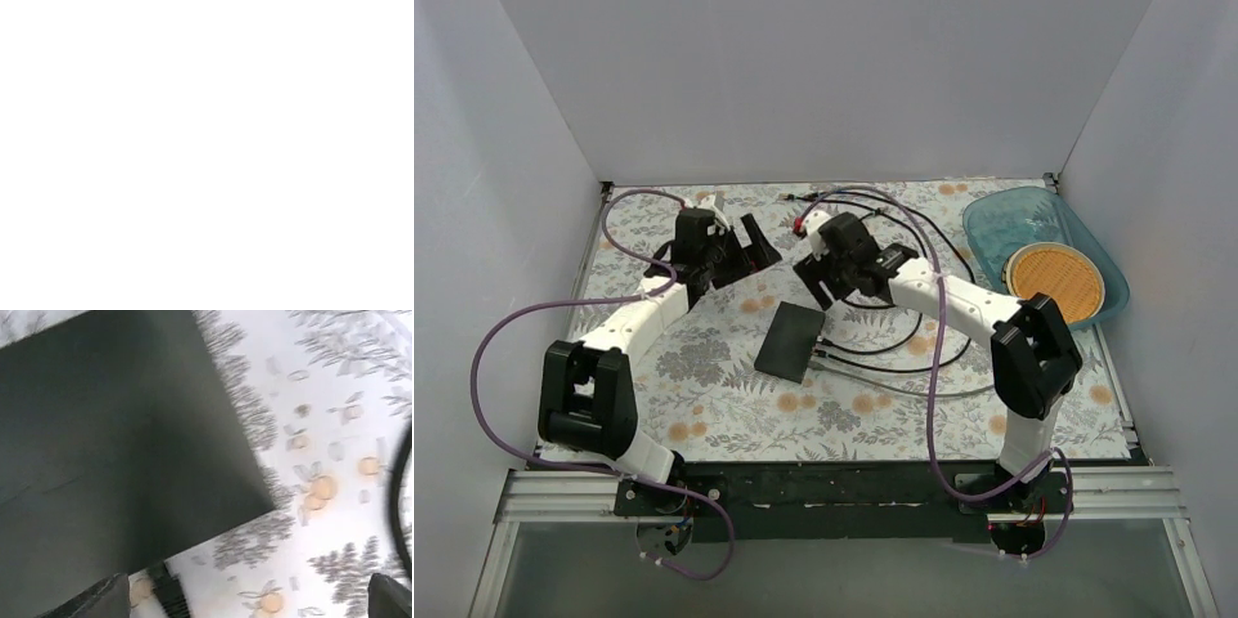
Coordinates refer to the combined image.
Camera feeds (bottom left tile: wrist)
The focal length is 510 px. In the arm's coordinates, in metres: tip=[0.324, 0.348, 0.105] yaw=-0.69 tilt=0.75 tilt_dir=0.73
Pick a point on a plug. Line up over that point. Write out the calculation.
Plug: at (169, 595)
Going straight down, the gripper lands at: (226, 539)
Gap right in the image ~ -0.026 m
Gap up in the image ~ -0.022 m
Image right, in the arm's axes = (cos(yaw), sin(yaw)) = (cos(-0.69), sin(-0.69)) = (0.771, -0.637)
Image up, in the arm's axes = (-sin(yaw), cos(yaw)) = (0.637, 0.771)
Move = gap right * image right + gap up * image up = -0.026 * (0.771, -0.637) + (-0.022) * (0.637, 0.771) = (-0.034, 0.000) m
Goal = tip + move = (0.324, 0.348) + (-0.034, 0.000) = (0.290, 0.348) m
Length of the move = sqrt((-0.034)**2 + 0.000**2) = 0.034 m
Lined up to begin with (within 0.02 m)? 0.034 >= 0.02, so no
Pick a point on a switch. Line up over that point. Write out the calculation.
Switch: at (49, 466)
Going straight down, the gripper lands at: (226, 539)
Gap right in the image ~ -0.071 m
Gap up in the image ~ 0.035 m
Image right, in the arm's axes = (cos(yaw), sin(yaw)) = (cos(-0.69), sin(-0.69)) = (0.771, -0.637)
Image up, in the arm's axes = (-sin(yaw), cos(yaw)) = (0.637, 0.771)
Move = gap right * image right + gap up * image up = -0.071 * (0.771, -0.637) + 0.035 * (0.637, 0.771) = (-0.032, 0.072) m
Goal = tip + move = (0.324, 0.348) + (-0.032, 0.072) = (0.292, 0.420) m
Length of the move = sqrt((-0.032)**2 + 0.072**2) = 0.079 m
Lined up to begin with (within 0.02 m)? 0.079 >= 0.02, so no
